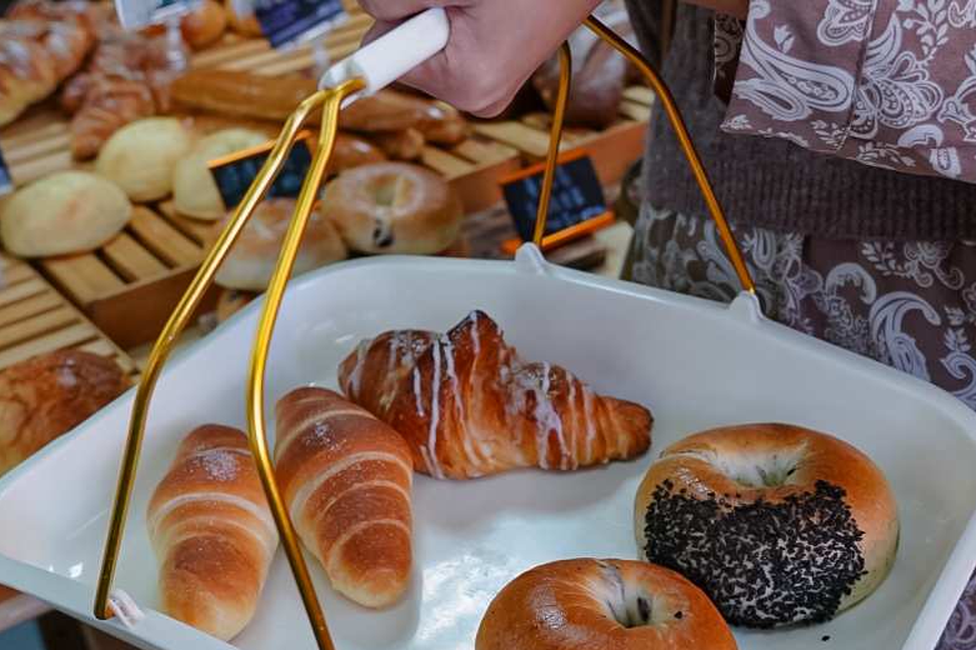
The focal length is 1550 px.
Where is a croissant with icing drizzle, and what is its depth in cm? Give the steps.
Position in the image: (486, 404)
Opposite edges: (341, 368), (647, 444)
Apparent size = √((647 - 341)² + (444 - 368)²) = 315 px
Actual size ≈ 15.1 cm
Depth = focal length · actual size / apparent size = 1550 · 15.1 / 315 = 74.3 cm
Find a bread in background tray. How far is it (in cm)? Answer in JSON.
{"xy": [36, 406], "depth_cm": 82.9}
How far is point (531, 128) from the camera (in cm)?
115.0
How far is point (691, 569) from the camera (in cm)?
65.9
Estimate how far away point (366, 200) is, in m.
0.99
